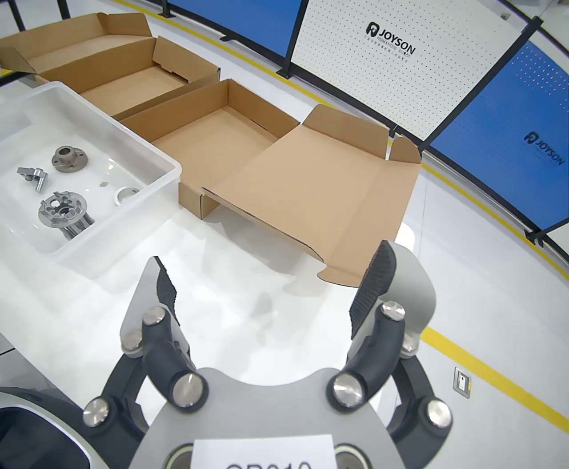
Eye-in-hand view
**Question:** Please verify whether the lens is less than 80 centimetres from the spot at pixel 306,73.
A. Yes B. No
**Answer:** B. No

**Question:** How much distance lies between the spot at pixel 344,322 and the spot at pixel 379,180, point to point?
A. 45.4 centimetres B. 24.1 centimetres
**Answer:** B. 24.1 centimetres

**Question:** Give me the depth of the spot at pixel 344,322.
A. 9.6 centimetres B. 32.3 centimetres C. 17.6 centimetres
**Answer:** B. 32.3 centimetres

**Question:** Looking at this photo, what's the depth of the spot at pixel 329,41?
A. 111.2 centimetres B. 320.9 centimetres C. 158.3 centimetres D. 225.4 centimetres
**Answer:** C. 158.3 centimetres

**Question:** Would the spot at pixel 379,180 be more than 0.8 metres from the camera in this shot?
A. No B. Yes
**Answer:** A. No

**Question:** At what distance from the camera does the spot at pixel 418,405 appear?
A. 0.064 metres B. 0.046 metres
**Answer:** A. 0.064 metres

